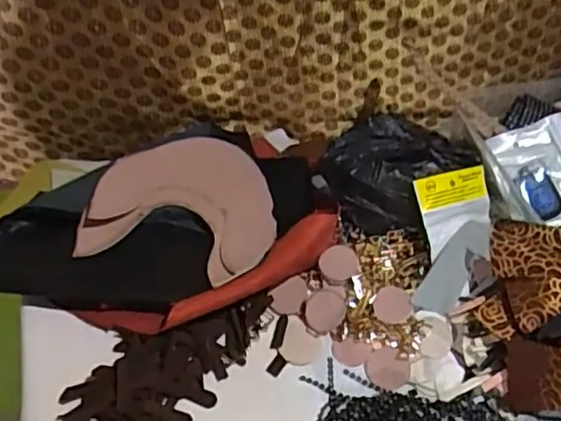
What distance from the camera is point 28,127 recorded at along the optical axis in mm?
663

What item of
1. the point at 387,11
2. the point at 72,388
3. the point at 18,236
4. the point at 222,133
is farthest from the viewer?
the point at 222,133

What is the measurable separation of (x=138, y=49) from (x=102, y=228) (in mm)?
180

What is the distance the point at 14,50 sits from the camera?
0.584 m

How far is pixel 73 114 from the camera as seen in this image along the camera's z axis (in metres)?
0.649

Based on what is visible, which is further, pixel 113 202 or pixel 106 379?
pixel 113 202

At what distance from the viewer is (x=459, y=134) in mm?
689

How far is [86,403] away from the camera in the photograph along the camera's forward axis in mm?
470

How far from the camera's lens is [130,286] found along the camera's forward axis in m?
0.520

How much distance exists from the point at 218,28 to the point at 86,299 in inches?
11.08

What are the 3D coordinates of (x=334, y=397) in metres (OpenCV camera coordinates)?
(0.044, 0.151, 0.497)

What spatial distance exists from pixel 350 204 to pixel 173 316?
0.630 feet

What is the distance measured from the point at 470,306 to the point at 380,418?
0.134m

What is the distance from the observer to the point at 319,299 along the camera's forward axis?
0.536 meters

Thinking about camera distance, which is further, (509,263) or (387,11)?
(387,11)

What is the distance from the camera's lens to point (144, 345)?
19.55 inches

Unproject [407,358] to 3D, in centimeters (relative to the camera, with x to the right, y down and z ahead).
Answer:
(10.6, 12.3, 50.8)

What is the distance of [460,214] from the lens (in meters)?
0.562

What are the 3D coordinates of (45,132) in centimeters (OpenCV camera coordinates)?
(-25.5, -8.5, 67.2)

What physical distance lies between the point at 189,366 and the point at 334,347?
12.2 centimetres

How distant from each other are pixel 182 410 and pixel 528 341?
275mm

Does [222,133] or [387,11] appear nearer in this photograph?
[387,11]

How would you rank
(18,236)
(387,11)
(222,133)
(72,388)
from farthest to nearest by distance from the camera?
(222,133)
(387,11)
(18,236)
(72,388)
